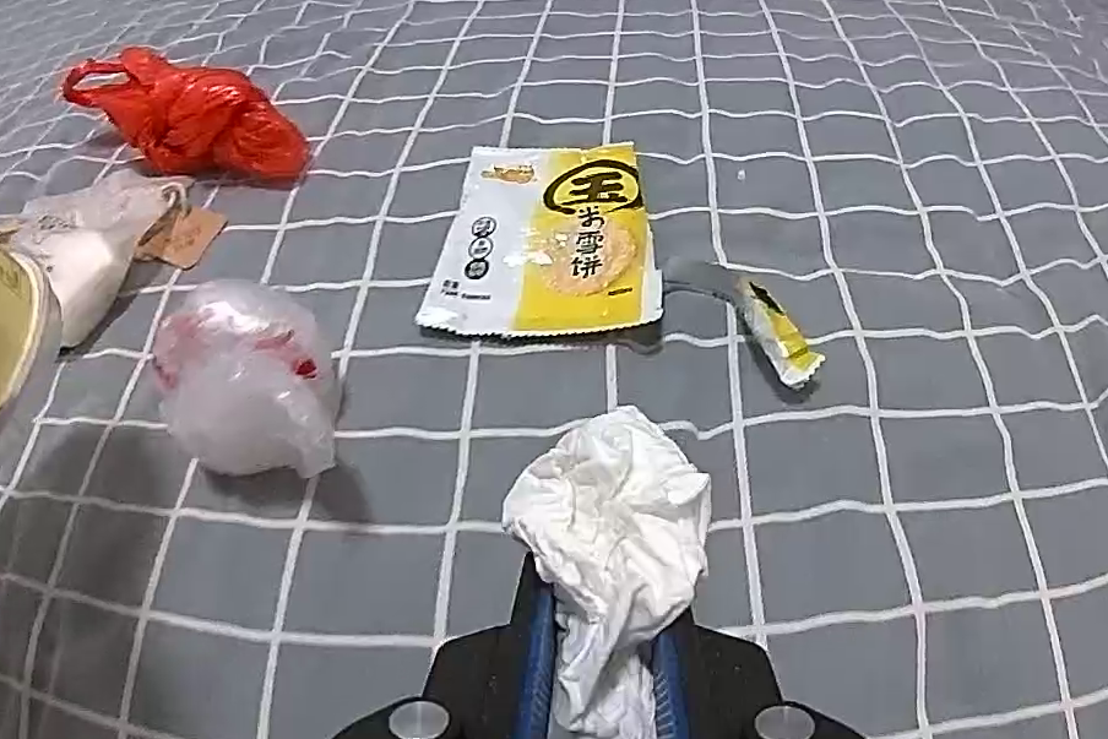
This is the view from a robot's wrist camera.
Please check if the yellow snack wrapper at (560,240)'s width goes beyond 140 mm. nope
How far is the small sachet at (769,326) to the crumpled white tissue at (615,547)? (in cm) I'd say 16.7 cm.
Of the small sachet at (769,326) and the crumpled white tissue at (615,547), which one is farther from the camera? Farther: the small sachet
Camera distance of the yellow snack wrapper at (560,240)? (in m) It's 0.289 m away.
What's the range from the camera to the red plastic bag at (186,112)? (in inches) About 12.1 in.
